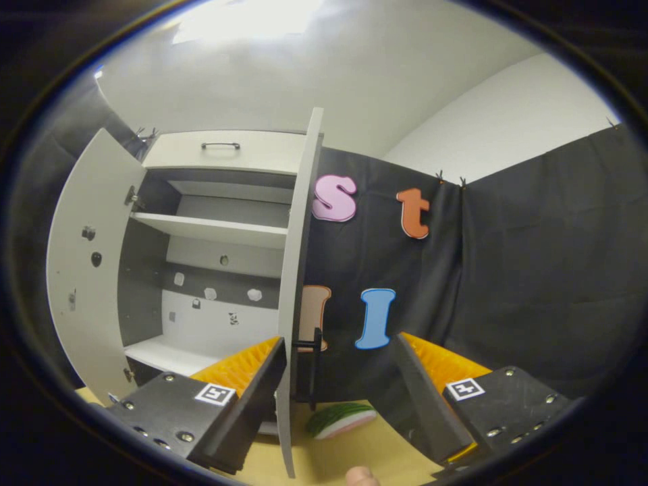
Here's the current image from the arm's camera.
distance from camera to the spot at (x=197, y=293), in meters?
~0.679 meters

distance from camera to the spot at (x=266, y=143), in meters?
~0.520 meters

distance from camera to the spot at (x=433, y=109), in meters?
~1.477 meters

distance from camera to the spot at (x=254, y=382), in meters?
~0.086 meters

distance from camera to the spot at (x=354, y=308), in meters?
~0.826 meters

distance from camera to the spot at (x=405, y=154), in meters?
~1.915 meters

